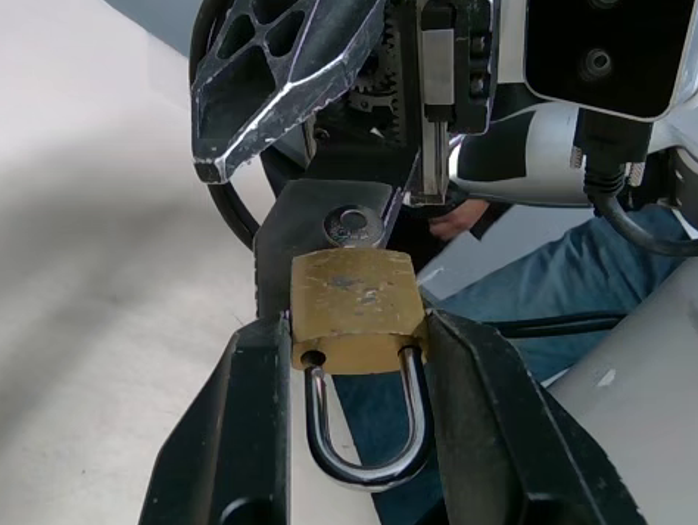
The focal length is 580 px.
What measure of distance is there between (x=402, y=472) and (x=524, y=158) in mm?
291

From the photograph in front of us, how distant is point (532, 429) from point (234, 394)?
0.036 metres

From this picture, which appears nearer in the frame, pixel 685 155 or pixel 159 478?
pixel 159 478

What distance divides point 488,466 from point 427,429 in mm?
13

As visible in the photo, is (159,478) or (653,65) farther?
(653,65)

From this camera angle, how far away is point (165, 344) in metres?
0.272

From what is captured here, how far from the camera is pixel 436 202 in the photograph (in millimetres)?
164

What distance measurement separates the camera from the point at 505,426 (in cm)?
6.7

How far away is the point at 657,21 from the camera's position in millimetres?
133

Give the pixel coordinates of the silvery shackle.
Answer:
(365, 440)

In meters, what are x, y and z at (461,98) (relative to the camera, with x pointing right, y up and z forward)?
(0.028, 0.041, 0.148)

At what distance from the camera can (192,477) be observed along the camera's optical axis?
62 millimetres

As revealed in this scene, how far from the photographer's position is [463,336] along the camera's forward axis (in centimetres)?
8.6

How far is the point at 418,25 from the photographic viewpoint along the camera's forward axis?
13.9 cm

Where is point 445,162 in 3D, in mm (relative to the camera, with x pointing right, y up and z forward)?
(26, 26, 159)

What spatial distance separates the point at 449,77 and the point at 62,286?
0.630 ft

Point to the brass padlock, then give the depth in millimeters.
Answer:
(357, 301), 99 millimeters

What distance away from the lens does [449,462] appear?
0.083 metres

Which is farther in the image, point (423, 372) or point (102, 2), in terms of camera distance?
point (102, 2)
